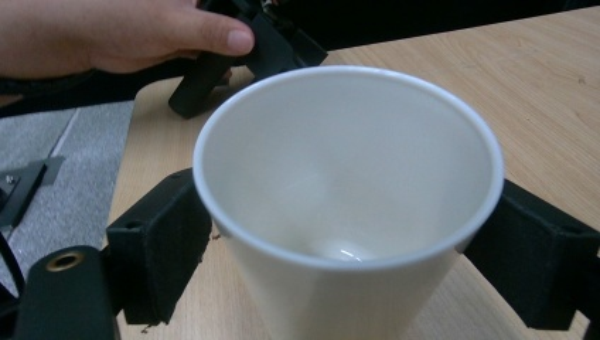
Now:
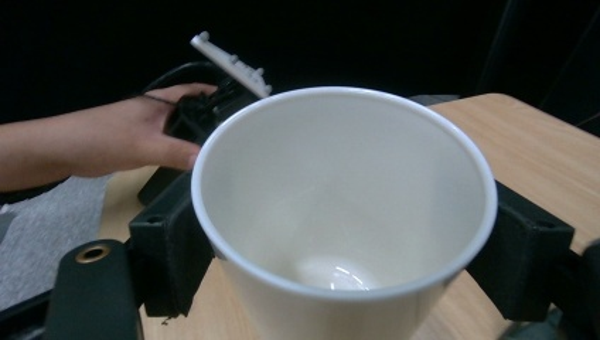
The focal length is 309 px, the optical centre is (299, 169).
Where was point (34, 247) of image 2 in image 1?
[82, 188]
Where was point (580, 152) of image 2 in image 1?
out of view
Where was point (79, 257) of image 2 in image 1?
on the gripper
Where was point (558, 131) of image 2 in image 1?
out of view
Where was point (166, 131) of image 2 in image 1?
[199, 5]
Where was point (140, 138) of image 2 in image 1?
[168, 6]
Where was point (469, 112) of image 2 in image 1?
[572, 26]
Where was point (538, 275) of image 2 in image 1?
on the gripper
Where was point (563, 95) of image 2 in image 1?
out of view
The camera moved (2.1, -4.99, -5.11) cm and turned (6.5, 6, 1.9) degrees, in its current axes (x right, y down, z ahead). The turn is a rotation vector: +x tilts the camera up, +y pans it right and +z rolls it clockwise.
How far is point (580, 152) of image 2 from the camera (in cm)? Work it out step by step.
Match in image 1: out of view, so can't triangulate
Estimated depth ≈ 38.1 cm
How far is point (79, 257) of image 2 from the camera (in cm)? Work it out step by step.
Match in image 1: it moves with the camera, so can't triangulate
Estimated depth ≈ 6.0 cm
